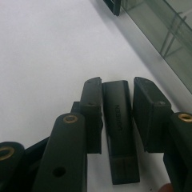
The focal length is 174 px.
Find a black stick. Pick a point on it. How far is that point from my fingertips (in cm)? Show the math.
Where the fingertips would meet: at (118, 109), depth ≈ 11.2 cm
Black stick: at (119, 132), depth ≈ 9.7 cm
Ahead = object depth - fingertip depth = 9.7 - 11.2 = -1.5 cm
Right of the fingertips ≈ -0.1 cm
Down from the fingertips ≈ 1.2 cm
Straight-line distance = √(ahead² + right² + down²) = √((-1.5)² + (-0.1)² + 1.2²) = 1.9 cm
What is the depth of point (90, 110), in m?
0.077
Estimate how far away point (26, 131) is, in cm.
11.5
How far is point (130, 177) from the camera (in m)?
0.098
